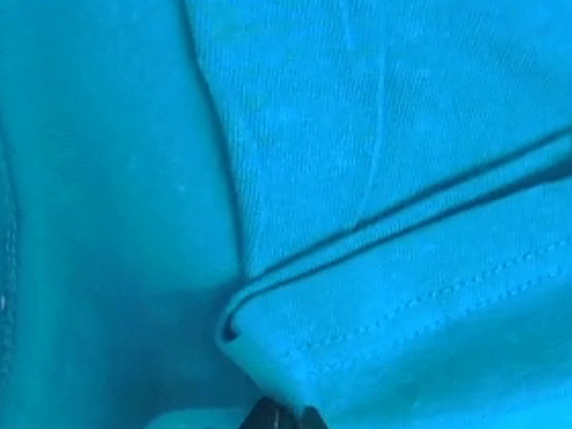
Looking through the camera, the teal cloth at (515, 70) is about 12.9 cm away.
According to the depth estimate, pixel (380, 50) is 12.1 cm from the camera.
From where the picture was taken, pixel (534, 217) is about 13.9 cm away.
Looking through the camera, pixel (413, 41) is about 12.2 cm away.
